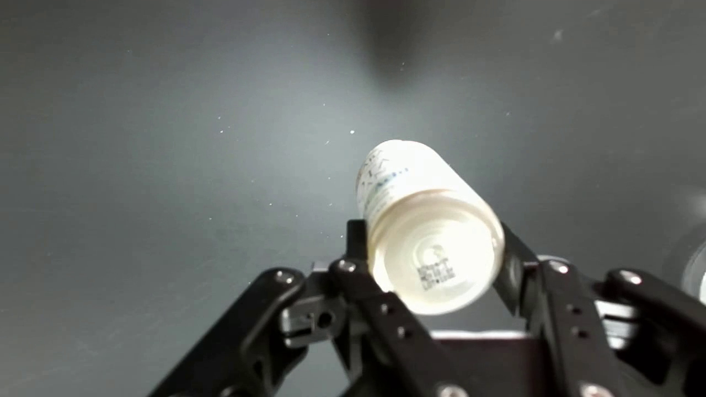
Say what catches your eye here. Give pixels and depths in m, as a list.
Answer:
- bottle [436,254]: 0.147 m

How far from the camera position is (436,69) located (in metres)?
0.355

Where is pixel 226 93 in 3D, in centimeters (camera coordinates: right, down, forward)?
(-11.4, -9.5, 35.8)

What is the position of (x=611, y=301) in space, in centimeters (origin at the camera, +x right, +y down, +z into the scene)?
(7.3, 2.9, 11.6)

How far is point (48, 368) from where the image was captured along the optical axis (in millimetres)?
502

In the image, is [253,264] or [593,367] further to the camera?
[253,264]

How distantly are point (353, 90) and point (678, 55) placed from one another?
28.7 centimetres

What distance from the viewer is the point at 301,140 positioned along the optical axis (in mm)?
379

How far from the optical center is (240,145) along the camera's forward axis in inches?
14.95

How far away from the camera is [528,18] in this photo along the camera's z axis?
339 millimetres

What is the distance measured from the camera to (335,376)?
52.7 cm

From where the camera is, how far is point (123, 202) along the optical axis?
0.402 meters

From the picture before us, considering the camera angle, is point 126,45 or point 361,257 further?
point 126,45

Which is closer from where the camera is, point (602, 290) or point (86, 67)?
point (602, 290)

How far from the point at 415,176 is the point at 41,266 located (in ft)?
1.508

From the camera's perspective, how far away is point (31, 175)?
38.6cm

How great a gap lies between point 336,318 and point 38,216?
1.393 feet

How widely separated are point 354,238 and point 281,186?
10.41 inches
